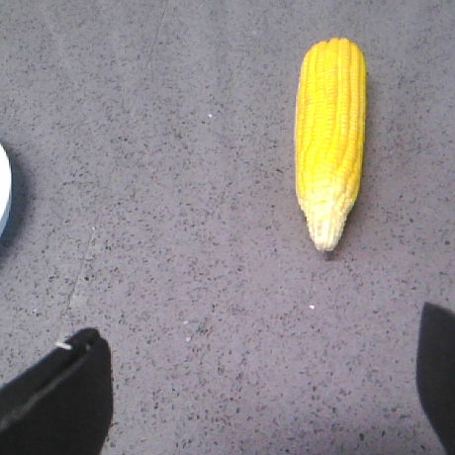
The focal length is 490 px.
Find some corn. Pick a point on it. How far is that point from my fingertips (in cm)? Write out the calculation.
Where the fingertips would meet: at (270, 359), depth ~ 11.7 cm
Corn: at (332, 86), depth ~ 34.3 cm
Ahead = object depth - fingertip depth = 34.3 - 11.7 = 22.6 cm
Right of the fingertips ~ 4.9 cm
Down from the fingertips ~ -13.0 cm
Total distance = sqrt(ahead**2 + right**2 + down**2) = sqrt(22.6**2 + 4.9**2 + (-13.0)**2) = 26.5 cm
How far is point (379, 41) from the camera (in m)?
0.447
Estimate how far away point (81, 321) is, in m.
0.290
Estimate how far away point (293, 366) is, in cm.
27.3
